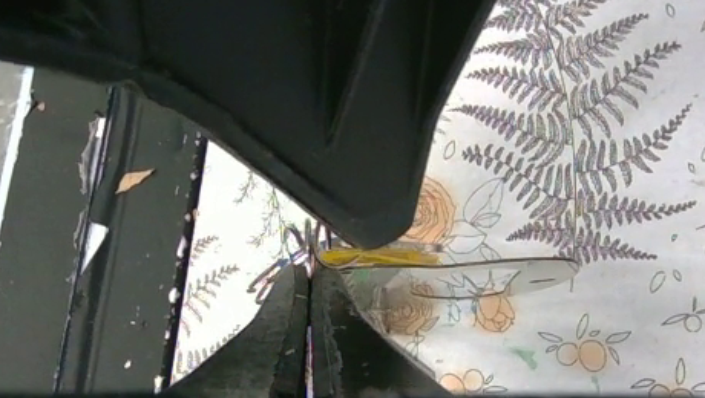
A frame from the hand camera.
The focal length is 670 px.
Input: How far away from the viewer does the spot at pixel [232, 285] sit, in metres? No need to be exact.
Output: 0.33 metres
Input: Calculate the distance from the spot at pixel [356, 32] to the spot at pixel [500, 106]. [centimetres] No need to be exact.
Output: 24 centimetres
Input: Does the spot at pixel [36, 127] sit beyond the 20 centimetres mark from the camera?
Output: yep
